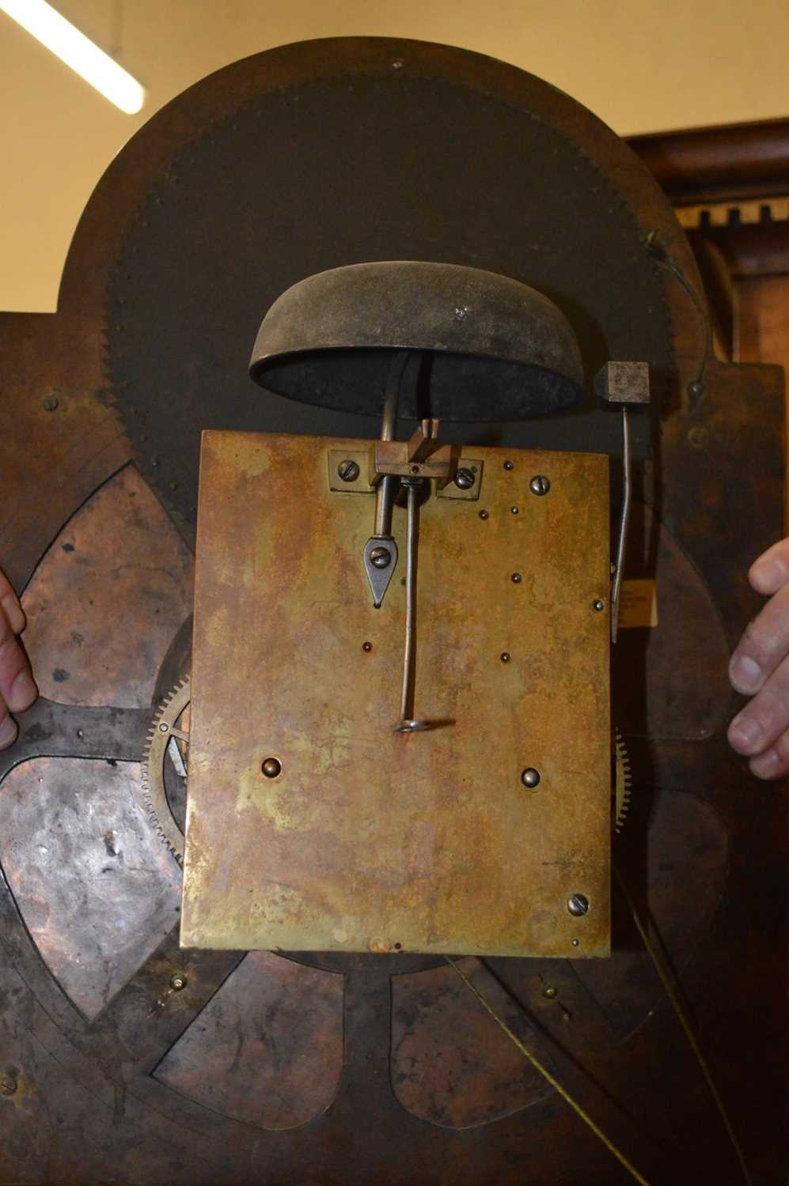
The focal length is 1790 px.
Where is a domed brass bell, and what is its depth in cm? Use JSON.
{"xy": [439, 334], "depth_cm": 53.1}
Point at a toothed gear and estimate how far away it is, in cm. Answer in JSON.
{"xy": [157, 764], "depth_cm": 62.8}
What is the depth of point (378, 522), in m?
0.589
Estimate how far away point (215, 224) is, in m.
0.667
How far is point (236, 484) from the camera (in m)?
0.591
